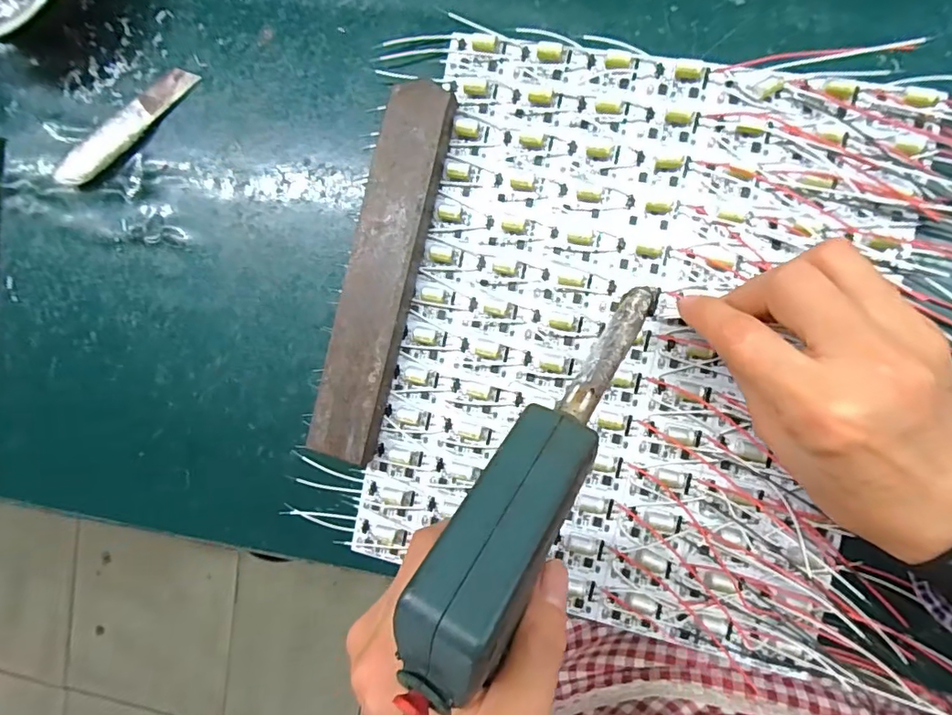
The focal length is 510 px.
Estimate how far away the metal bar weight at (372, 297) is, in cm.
27.6
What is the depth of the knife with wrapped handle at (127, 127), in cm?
30.0
